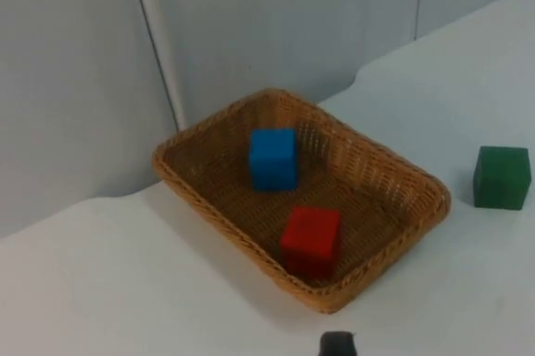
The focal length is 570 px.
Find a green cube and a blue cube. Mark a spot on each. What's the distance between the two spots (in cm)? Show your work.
Green cube: pixel (503, 171), depth ~ 59.6 cm
Blue cube: pixel (273, 150), depth ~ 62.2 cm
Difference across the image ~ 24.3 cm
Depth difference = 62.2 - 59.6 = 2.6 cm
Straight-line distance = sqrt(difference across the image**2 + depth difference**2) = sqrt(24.3**2 + 2.6**2) = 24.4 cm
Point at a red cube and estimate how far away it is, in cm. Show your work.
Position in the image: (310, 241)
Edge pixels: (306, 276), (314, 207)
Size in the image = sqrt((314 - 306)**2 + (276 - 207)**2) = 69 px
Real size ~ 6.8 cm
Depth = focal length * real size / size in the image = 570 * 6.8 / 69 = 56.2 cm
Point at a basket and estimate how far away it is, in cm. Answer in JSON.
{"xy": [390, 203], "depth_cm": 61.2}
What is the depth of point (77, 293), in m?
0.58
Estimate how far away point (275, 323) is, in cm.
54.6
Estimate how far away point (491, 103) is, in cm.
75.7
